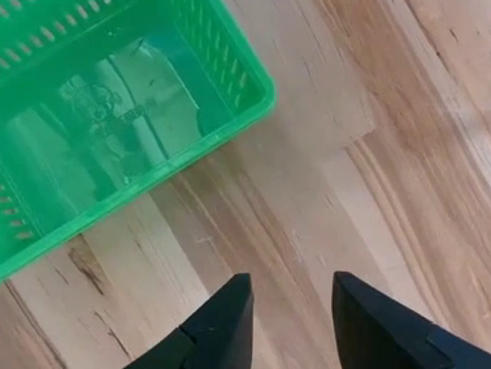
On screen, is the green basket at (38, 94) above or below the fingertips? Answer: The green basket at (38, 94) appears above the fingertips in the photo.
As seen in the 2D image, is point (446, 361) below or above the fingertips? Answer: In the 2D image, point (446, 361) is below the fingertips.
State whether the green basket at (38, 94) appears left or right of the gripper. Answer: left
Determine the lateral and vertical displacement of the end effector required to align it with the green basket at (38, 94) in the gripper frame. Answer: Shift 0.131 meters to the left and 0.039 meters up.
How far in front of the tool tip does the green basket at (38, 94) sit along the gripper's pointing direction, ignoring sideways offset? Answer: 0.144 meters along the approach axis.
